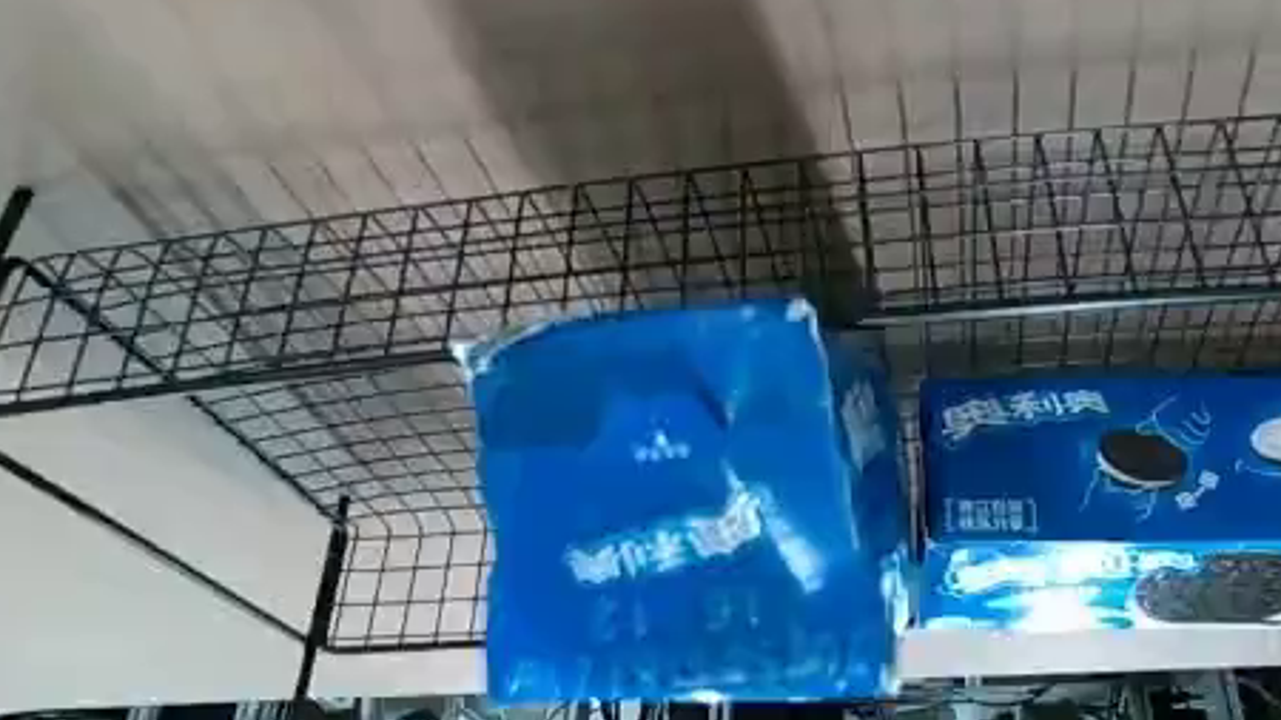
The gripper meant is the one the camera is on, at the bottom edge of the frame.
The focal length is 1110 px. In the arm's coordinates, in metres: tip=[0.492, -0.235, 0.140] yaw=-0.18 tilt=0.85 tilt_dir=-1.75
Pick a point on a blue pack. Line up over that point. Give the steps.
Blue pack: pixel (693, 493)
Spot straight below the gripper: (720, 49)
Offset right in the image ~ -0.004 m
Offset up in the image ~ -0.026 m
Image right, in the arm's axes = (cos(yaw), sin(yaw)) = (cos(-0.18), sin(-0.18)) = (0.984, -0.179)
Image up, in the arm's axes = (-sin(yaw), cos(yaw)) = (0.179, 0.984)
Move = offset right * image right + offset up * image up = -0.004 * (0.984, -0.179) + (-0.026) * (0.179, 0.984) = (-0.009, -0.025) m
Target = tip + move = (0.492, -0.235) + (-0.009, -0.025) = (0.483, -0.260) m
Distance to move = sqrt((-0.009)**2 + (-0.025)**2) = 0.027 m
Already lined up (within 0.02 m)? 0.027 >= 0.02, so no
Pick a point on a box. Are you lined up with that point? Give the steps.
Box: pixel (1091, 499)
Spot straight below the gripper: (720, 49)
Offset right in the image ~ 0.095 m
Offset up in the image ~ -0.109 m
Image right, in the arm's axes = (cos(yaw), sin(yaw)) = (cos(-0.18), sin(-0.18)) = (0.984, -0.179)
Image up, in the arm's axes = (-sin(yaw), cos(yaw)) = (0.179, 0.984)
Move = offset right * image right + offset up * image up = 0.095 * (0.984, -0.179) + (-0.109) * (0.179, 0.984) = (0.074, -0.124) m
Target = tip + move = (0.492, -0.235) + (0.074, -0.124) = (0.566, -0.359) m
Distance to move = sqrt(0.074**2 + (-0.124)**2) = 0.144 m
Lined up (within 0.02 m)? 0.144 >= 0.02, so no
